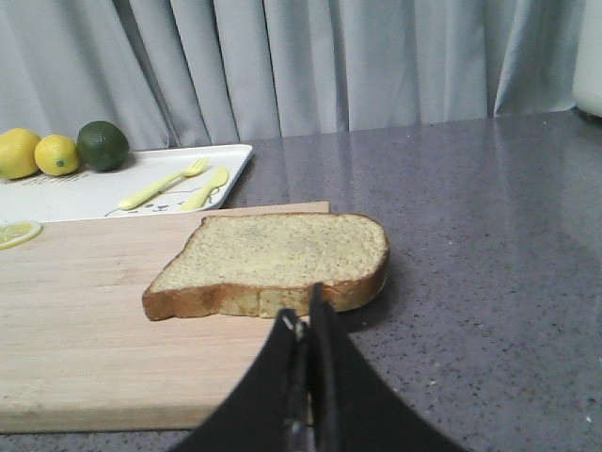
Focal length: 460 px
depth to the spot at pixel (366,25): 69.3 centimetres
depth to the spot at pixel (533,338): 25.0 centimetres
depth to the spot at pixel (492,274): 31.3 centimetres
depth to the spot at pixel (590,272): 30.3 centimetres
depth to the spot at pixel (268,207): 42.6 centimetres
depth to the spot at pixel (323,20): 70.7 centimetres
